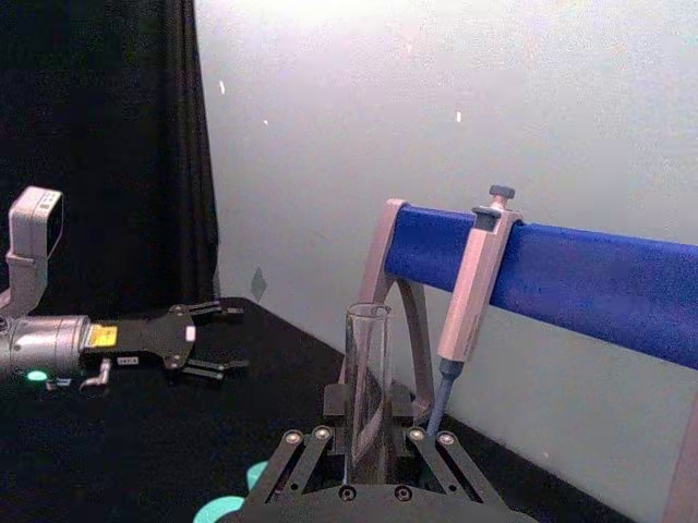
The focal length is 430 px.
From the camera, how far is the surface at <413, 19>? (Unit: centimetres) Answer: 50.4 centimetres
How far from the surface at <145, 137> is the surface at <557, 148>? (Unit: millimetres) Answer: 857 millimetres
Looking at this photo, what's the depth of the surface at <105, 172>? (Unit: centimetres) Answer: 90.7 centimetres
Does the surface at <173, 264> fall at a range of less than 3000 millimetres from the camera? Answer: Yes
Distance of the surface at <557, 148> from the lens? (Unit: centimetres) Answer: 39.9 centimetres
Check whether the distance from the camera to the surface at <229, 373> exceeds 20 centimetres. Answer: Yes
